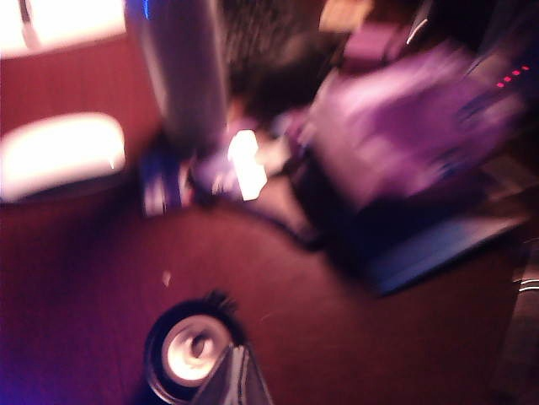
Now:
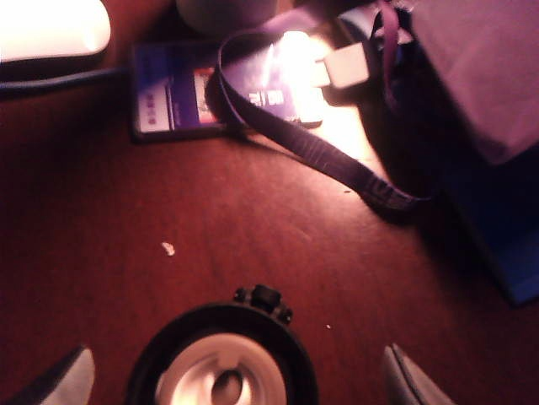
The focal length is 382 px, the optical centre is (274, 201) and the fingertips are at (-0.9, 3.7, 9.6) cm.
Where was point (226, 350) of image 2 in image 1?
[195, 324]
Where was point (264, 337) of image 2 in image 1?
[215, 316]
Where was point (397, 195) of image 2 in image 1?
[308, 234]
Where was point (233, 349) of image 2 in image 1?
[199, 323]
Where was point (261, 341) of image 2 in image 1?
[214, 318]
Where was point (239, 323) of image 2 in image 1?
[202, 310]
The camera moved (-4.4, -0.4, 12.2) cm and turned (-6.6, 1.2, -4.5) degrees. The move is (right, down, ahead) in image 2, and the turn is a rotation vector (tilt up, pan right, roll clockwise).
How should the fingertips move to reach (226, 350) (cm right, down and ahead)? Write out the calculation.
Match in image 1: (195, 324)
Lens distortion: small
Without the rotation = (195, 324) rotated by (6.6, -1.2, 4.5) degrees = (182, 271)
Shift in y = 271 − 350 = -79 px
Pixels from centre = 271 − 201 = 70 px
Depth = (focal length × move down − pixels from centre × move ahead) / shift = (382 × (-0.4) − 70 × 12.2) / (-79) = (-152.8 − 854) / (-79) = -1006.8 / (-79) = 12.7 cm
Right of the camera = (x − centre x) × depth / focal length = (226 − 274) × 12.7 / 382 = -1.6 cm
Down from the camera = (y − centre y) × depth / focal length = (350 − 201) × 12.7 / 382 = 5.0 cm
Offset = (right, down, depth) − fingertips = (-1.6, 5.0, 12.7) − (-0.9, 3.7, 9.6) = (-0.7, 1.3, 3.1) cm
Between the fingers? no
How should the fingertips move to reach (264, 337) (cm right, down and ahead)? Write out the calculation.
Match in image 1: (215, 316)
Lens distortion: small
Without the rotation = (215, 316) rotated by (6.6, -1.2, 4.5) degrees = (202, 265)
Shift in y = 265 − 337 = -72 px
Pixels from centre = 265 − 201 = 64 px
Depth = (focal length × move down − pixels from centre × move ahead) / shift = (382 × (-0.4) − 64 × 12.2) / (-72) = (-152.8 − 780.8) / (-72) = -933.6 / (-72) = 13.0 cm
Right of the camera = (x − centre x) × depth / focal length = (264 − 274) × 13.0 / 382 = -0.3 cm
Down from the camera = (y − centre y) × depth / focal length = (337 − 201) × 13.0 / 382 = 4.6 cm
Offset = (right, down, depth) − fingertips = (-0.3, 4.6, 13.0) − (-0.9, 3.7, 9.6) = (0.6, 0.9, 3.4) cm
Between the fingers? no
